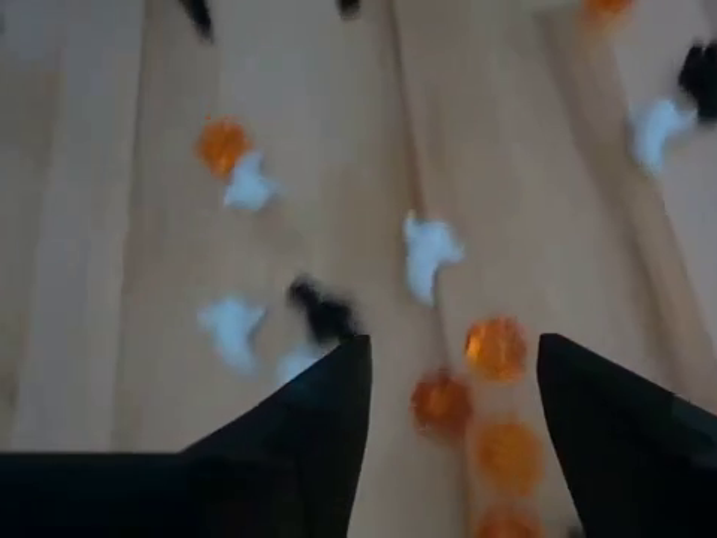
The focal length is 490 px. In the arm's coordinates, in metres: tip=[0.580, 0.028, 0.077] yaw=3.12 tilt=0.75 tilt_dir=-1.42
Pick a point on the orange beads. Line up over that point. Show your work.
Orange beads: at (495, 347)
Going straight down, the gripper lands at: (464, 394)
Offset right in the picture ≈ 0.011 m
Offset up in the picture ≈ 0.015 m
Picture right, in the arm's axes = (cos(yaw), sin(yaw)) = (cos(3.12), sin(3.12)) = (-1.000, 0.022)
Picture up, in the arm's axes = (-sin(yaw), cos(yaw)) = (-0.022, -1.000)
Move = offset right * picture right + offset up * picture up = 0.011 * (-1.000, 0.022) + 0.015 * (-0.022, -1.000) = (-0.011, -0.015) m
Target = tip + move = (0.580, 0.028) + (-0.011, -0.015) = (0.569, 0.013) m
Length of the move = sqrt((-0.011)^2 + (-0.015)^2) = 0.019 m
Lined up already (within 0.02 m)? 0.019 < 0.02, so yes
